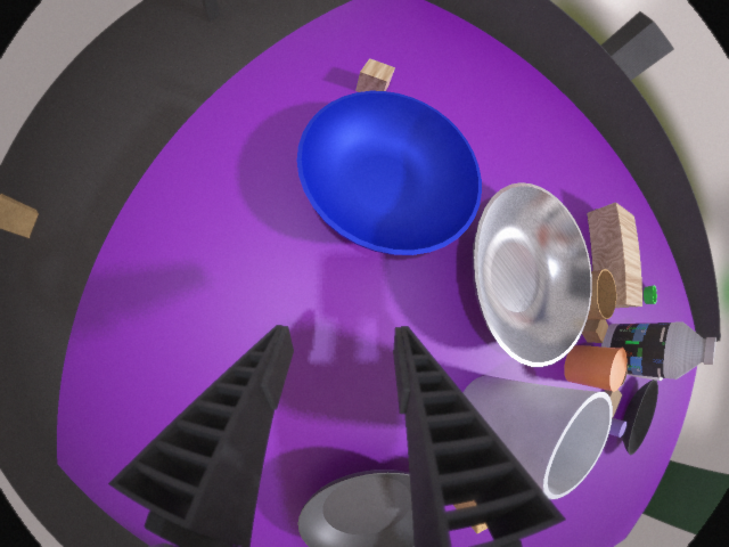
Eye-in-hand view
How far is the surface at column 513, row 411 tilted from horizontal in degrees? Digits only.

85

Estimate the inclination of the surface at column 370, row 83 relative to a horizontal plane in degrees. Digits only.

90

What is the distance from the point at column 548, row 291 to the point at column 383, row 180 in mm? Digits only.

192

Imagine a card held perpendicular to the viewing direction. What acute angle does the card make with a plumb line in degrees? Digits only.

77

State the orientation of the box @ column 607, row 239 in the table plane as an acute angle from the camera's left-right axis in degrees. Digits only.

84

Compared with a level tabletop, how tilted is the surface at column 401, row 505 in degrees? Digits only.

0

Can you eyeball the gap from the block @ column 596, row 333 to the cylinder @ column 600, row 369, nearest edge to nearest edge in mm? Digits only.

12

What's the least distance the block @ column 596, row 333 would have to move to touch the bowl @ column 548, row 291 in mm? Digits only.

56

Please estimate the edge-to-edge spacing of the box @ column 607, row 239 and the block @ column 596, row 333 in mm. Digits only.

18

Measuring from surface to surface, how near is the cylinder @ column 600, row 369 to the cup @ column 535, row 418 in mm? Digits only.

91

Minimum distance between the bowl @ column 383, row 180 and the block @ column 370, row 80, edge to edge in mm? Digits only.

33

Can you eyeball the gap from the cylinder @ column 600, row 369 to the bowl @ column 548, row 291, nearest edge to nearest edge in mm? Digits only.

47

